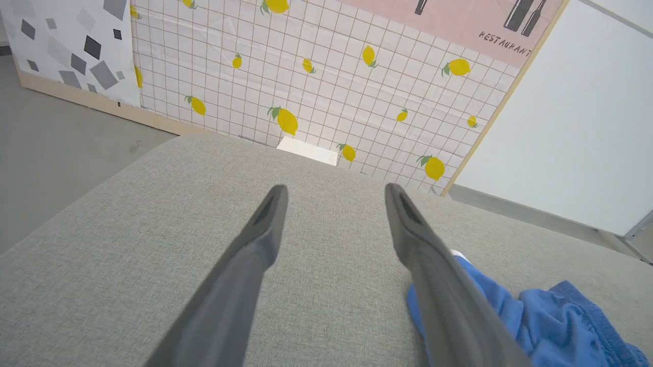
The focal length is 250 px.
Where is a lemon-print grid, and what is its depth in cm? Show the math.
Position in the image: (336, 98)
Endpoints: (134, 26), (484, 126)
Apparent span = √((484 - 134)² + (126 - 26)²) = 364 px
Physical span ≈ 121.8 cm
Distance from the camera = focal length · physical span / apparent span = 250 · 121.8 / 364 = 83.7 cm
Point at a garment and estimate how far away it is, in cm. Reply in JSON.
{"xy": [561, 329], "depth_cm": 20.4}
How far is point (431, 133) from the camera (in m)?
0.88
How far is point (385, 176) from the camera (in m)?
0.98
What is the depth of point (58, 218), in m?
0.24
